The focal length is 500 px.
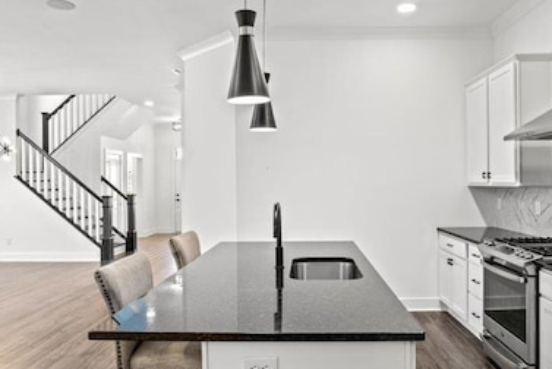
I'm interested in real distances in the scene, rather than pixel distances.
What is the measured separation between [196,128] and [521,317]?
3.58 meters

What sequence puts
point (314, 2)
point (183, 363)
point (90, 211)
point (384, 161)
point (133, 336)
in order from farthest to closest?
point (90, 211), point (384, 161), point (314, 2), point (183, 363), point (133, 336)

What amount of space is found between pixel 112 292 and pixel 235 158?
3.00 meters

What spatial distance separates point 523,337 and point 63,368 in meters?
3.21

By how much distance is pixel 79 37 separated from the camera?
5364mm

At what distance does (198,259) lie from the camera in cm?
307

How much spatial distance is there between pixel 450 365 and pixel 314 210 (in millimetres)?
2024

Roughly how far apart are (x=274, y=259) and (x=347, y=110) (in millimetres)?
2467

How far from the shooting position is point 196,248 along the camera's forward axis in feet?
12.3

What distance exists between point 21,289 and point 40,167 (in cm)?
313

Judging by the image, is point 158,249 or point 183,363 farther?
point 158,249

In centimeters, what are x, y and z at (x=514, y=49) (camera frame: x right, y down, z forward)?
(220, -125, 448)

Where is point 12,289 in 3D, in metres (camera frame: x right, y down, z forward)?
(-3.38, 1.35, 6.55)

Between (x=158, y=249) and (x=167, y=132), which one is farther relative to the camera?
(x=167, y=132)

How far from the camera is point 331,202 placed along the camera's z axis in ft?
16.6

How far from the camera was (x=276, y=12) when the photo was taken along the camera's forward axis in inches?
180

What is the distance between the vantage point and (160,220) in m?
13.6

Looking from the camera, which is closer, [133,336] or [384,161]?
[133,336]

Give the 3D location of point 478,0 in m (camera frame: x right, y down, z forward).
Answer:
(1.77, -1.60, 4.27)

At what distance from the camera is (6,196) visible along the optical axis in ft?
28.7

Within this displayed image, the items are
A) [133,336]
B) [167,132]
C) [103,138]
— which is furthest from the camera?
[167,132]

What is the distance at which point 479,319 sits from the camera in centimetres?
390

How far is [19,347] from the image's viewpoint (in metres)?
4.24
